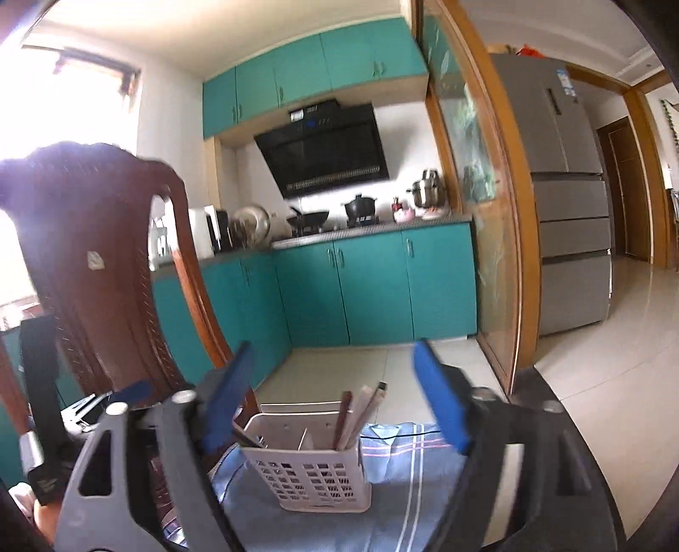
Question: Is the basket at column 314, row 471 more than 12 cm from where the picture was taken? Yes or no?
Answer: yes

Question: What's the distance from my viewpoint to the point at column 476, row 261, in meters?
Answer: 1.380 m

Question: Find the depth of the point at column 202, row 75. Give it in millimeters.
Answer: 1556 mm

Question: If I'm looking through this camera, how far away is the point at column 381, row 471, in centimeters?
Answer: 31.4 cm

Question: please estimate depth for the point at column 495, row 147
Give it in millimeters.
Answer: 810 mm

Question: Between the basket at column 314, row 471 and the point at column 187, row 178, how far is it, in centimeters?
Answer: 189.7 cm

